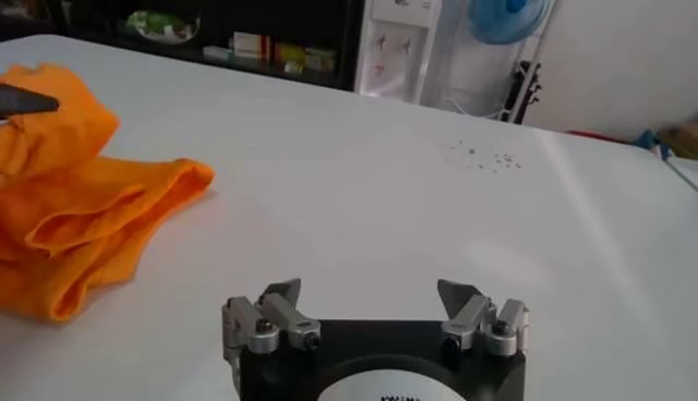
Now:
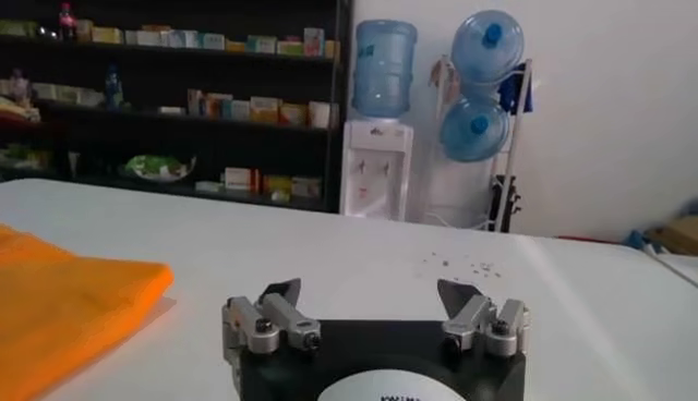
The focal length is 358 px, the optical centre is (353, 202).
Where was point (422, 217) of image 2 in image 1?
[439, 101]
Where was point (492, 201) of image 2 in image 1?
[511, 89]
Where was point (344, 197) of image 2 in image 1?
[359, 74]
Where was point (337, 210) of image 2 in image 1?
[351, 88]
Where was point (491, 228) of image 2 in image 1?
[504, 118]
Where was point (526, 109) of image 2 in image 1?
out of view
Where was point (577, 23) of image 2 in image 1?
out of view
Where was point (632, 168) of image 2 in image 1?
[668, 63]
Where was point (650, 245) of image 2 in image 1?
[658, 146]
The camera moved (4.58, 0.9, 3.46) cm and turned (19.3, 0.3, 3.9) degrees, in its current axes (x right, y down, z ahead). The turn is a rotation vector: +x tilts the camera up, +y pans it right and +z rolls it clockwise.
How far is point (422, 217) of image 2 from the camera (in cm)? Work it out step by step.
Same point in image 1: (439, 101)
Lens distortion: small
With the camera's turn undone = (439, 101) rotated by (-19.3, -0.3, -3.9) degrees = (431, 219)
Shift in x = 431 - 422 = 9 px, too small to triangulate
Estimated depth ≈ 186.8 cm
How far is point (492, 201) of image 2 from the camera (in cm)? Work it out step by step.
Same point in image 1: (511, 89)
Lens distortion: small
With the camera's turn undone = (511, 89) rotated by (-19.3, -0.3, -3.9) degrees = (497, 203)
Shift in x = 497 - 492 = 5 px, too small to triangulate
Estimated depth ≈ 184.7 cm
